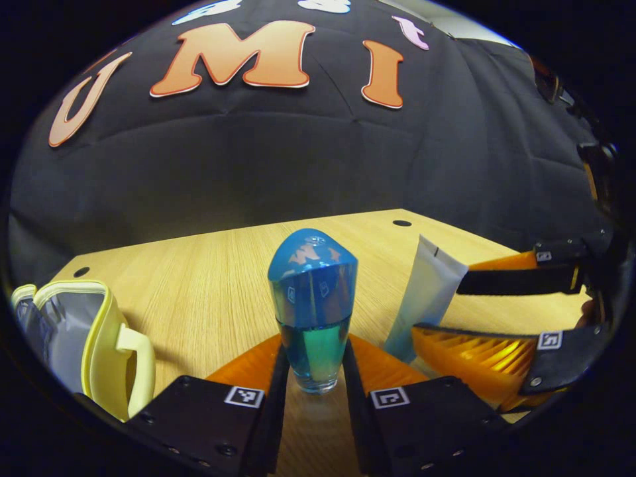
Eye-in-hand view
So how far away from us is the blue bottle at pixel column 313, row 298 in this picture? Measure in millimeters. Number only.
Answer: 83
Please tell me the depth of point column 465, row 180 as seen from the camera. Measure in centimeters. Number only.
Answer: 78.6
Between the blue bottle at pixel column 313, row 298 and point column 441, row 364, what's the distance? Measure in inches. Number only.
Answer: 3.7
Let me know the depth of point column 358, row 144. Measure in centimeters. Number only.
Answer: 51.7
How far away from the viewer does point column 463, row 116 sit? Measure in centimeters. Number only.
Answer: 61.1
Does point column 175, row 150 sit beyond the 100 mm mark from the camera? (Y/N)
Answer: Y
